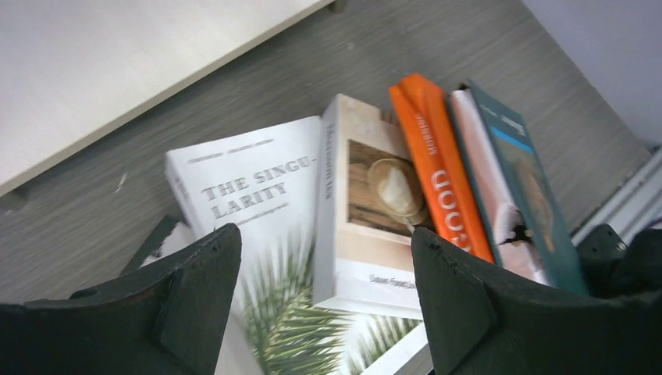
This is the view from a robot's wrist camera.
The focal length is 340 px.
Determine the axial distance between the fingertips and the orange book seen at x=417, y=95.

about 19.8 centimeters

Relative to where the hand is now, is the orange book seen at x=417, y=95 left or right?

right

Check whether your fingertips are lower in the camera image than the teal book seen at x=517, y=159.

yes

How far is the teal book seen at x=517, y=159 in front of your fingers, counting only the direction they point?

about 17.7 centimeters

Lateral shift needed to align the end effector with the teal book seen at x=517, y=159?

20.6 centimeters right

